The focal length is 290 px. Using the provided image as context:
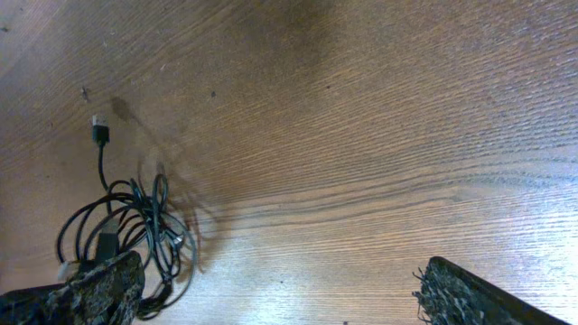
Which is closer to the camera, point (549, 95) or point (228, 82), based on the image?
point (549, 95)

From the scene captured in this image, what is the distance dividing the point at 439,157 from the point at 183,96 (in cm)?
21.1

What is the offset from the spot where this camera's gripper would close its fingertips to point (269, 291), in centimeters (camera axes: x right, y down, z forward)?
(-1.6, 9.3, 19.3)

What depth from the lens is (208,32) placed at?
0.756 feet

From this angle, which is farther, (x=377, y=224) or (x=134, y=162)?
(x=134, y=162)

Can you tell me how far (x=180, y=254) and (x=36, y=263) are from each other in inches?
15.33

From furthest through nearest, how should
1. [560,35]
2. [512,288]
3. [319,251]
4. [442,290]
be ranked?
[319,251] → [512,288] → [560,35] → [442,290]

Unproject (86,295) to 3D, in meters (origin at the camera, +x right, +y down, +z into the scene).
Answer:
(-0.047, 0.032, 0.068)

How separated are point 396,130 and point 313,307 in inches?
7.05

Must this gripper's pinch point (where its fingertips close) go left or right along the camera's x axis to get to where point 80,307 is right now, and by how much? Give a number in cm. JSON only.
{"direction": "left", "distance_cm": 4.7}

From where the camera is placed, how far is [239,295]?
309mm

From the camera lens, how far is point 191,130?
0.884 ft

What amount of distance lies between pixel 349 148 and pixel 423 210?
6.5 cm

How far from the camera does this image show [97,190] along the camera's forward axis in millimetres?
366

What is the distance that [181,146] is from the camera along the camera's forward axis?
280 mm

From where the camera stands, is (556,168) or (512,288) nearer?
(556,168)

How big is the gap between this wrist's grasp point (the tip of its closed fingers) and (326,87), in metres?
0.14

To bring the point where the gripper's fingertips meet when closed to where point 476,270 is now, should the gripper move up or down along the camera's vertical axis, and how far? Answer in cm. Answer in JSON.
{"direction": "down", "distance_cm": 3.9}

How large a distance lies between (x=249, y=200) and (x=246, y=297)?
0.12 metres

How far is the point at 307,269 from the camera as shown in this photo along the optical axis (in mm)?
259

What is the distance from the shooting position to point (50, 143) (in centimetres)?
38.2

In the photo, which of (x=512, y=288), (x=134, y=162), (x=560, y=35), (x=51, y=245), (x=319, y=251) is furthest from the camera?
(x=51, y=245)

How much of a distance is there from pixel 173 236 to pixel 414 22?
0.30m

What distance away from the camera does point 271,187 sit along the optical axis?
0.25 meters

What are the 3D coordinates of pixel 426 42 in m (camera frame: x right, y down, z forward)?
(0.082, -0.070, 0.170)

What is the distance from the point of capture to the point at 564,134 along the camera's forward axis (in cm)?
15.6

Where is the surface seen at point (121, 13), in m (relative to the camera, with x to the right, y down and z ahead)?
(-0.150, -0.134, 0.264)
